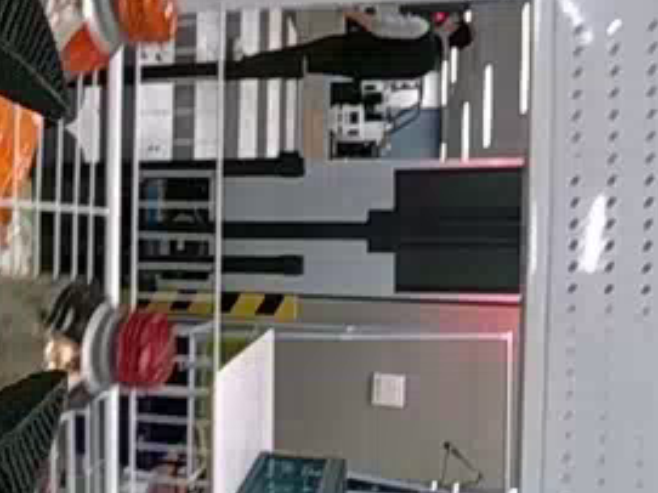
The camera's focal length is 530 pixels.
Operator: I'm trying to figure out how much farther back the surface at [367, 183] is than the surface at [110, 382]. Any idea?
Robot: Estimated 1.9 m.
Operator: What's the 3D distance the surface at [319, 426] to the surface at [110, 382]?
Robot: About 2.0 m.
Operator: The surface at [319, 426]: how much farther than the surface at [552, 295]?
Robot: Just about 1.7 m.
